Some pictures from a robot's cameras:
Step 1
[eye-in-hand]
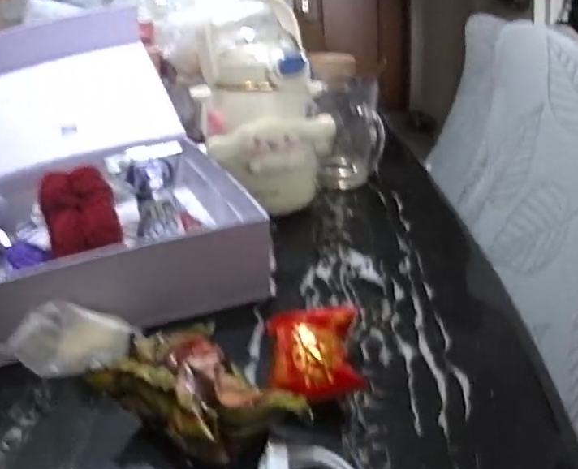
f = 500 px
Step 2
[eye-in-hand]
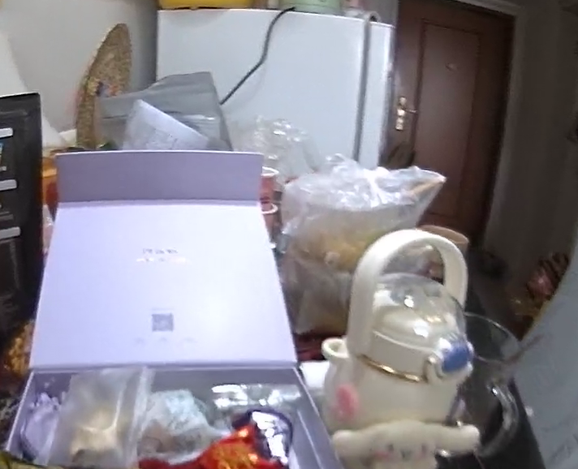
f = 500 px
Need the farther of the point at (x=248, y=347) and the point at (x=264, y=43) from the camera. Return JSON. {"value": "point at (x=264, y=43)"}
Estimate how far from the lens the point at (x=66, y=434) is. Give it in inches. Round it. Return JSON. {"value_in": 11}
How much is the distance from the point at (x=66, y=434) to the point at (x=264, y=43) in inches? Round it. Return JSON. {"value_in": 37}
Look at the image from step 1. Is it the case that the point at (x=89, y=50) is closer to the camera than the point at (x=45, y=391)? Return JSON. {"value": false}
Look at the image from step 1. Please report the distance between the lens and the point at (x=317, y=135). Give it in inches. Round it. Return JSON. {"value_in": 16}
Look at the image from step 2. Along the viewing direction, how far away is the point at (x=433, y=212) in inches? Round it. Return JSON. {"value_in": 156}
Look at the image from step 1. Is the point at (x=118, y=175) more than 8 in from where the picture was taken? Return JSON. {"value": true}
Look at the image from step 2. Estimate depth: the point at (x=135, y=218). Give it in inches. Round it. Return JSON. {"value_in": 20}
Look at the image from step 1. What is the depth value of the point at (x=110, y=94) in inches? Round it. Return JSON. {"value_in": 21}
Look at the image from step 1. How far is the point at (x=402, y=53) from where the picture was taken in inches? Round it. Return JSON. {"value_in": 152}
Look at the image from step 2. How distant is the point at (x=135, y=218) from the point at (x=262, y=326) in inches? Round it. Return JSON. {"value_in": 7}
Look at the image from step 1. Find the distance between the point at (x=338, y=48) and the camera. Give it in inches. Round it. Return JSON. {"value_in": 152}
